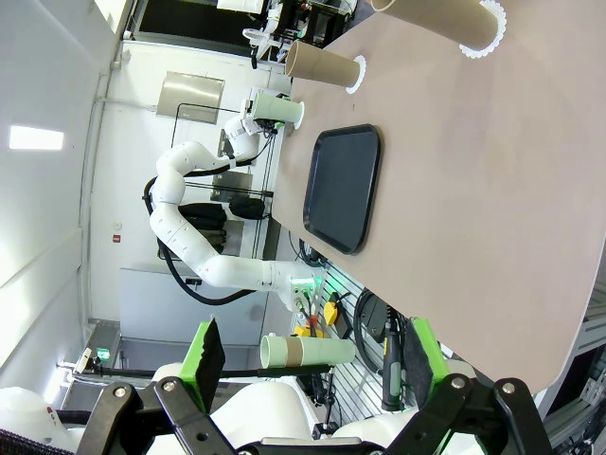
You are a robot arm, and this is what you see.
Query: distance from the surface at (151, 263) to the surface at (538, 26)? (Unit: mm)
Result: 4875 mm.
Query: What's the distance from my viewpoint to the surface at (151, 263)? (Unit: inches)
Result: 175.7 in.
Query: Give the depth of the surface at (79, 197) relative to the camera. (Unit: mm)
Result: 3698 mm.
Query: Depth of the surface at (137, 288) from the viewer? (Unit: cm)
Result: 394.5 cm.
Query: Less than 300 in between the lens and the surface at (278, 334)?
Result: Yes.
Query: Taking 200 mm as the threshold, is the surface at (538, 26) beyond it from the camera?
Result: Yes.
